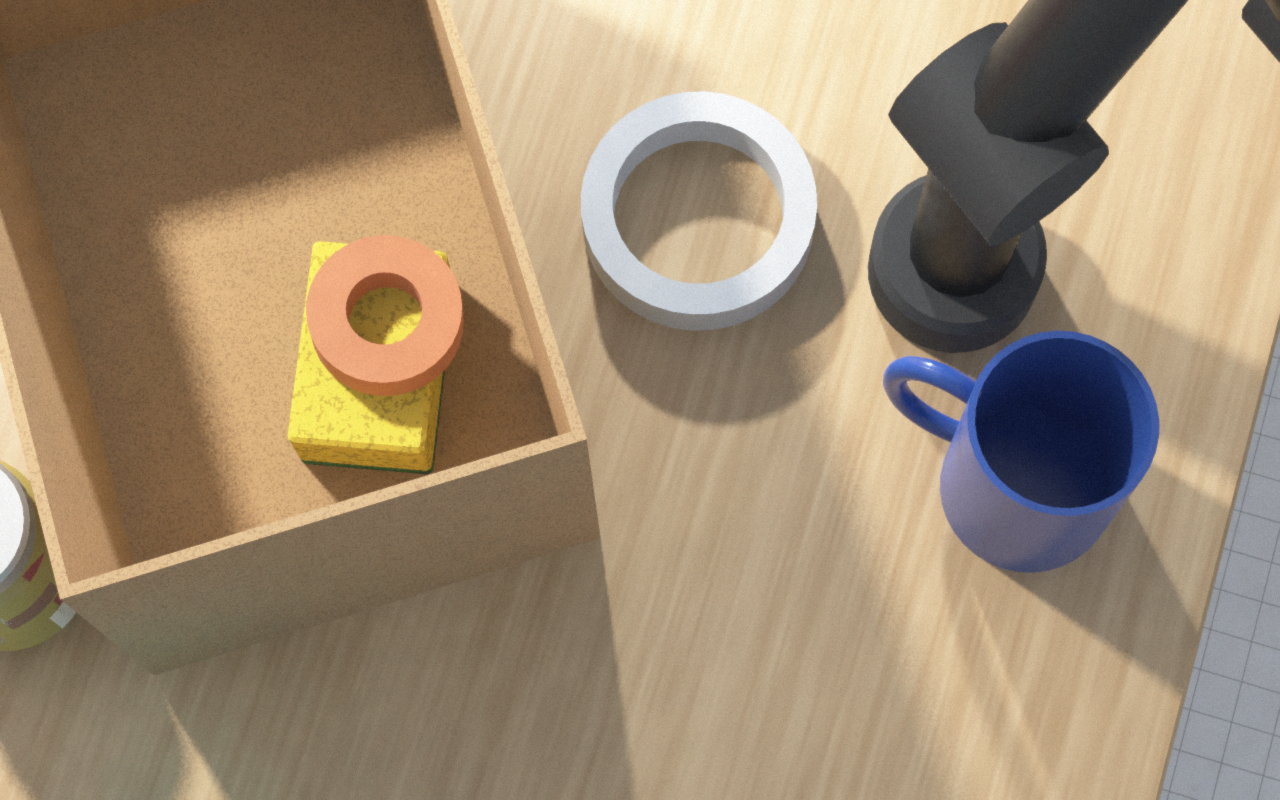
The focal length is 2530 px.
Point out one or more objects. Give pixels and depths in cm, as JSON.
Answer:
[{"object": "mug", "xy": [1038, 442], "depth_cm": 109.8}]

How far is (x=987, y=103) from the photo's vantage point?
3.048 ft

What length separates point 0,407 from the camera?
43.86 inches

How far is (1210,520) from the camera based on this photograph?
109.2cm

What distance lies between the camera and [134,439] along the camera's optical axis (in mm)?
1106

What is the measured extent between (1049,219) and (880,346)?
0.318 feet

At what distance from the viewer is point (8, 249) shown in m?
1.010

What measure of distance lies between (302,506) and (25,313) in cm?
15.7

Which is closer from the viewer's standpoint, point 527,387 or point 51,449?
point 51,449

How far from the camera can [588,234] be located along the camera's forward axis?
1106 mm

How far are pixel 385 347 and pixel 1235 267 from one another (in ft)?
1.244

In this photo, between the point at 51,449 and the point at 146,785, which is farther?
the point at 146,785

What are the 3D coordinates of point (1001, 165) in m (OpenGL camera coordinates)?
(0.133, 0.087, -0.932)

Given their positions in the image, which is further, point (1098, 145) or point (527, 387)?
point (527, 387)

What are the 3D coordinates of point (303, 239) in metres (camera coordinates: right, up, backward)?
(-0.151, 0.072, -1.130)

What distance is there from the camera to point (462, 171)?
1.137 m

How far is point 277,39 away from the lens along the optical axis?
115.6 centimetres

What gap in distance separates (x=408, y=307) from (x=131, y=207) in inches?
5.88
